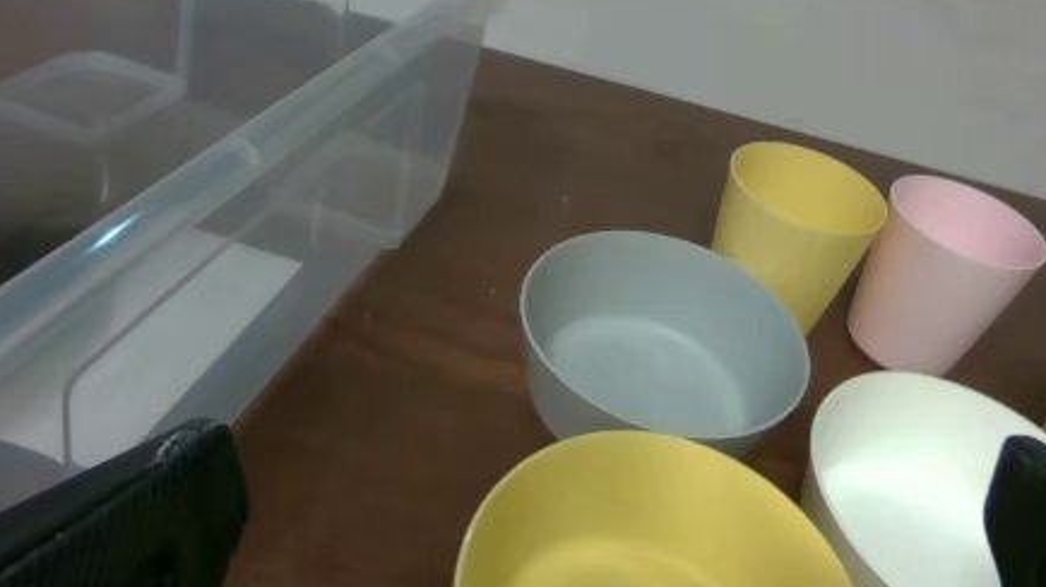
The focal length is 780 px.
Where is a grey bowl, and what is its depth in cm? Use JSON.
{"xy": [667, 345], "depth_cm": 36.7}
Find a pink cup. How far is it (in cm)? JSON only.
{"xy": [955, 256], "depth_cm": 34.1}
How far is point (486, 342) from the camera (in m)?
0.345
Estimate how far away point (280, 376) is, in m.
0.303
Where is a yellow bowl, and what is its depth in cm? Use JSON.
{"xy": [636, 544], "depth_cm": 27.0}
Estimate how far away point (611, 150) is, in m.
0.521
